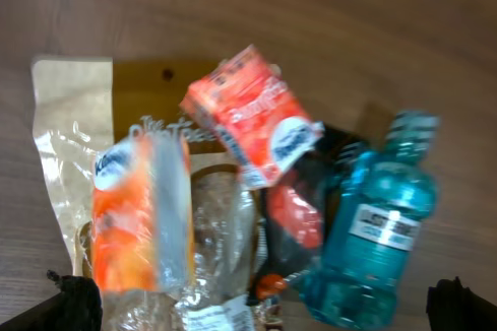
Which word wrongly describes where the packet at pixel (240, 102) is relative to the bottle at pixel (389, 193), right or left?
Options: left | right
=> right
Excluding the object nearer the left edge of the view, which one remains, the bottle at pixel (389, 193) or the packet at pixel (240, 102)?
Options: the packet | the bottle
=> the bottle
If you slide a sheet of paper up over the printed photo from its bottom edge, which of the bottle at pixel (389, 193) or the packet at pixel (240, 102) gets hidden first?
Options: the packet | the bottle
=> the bottle
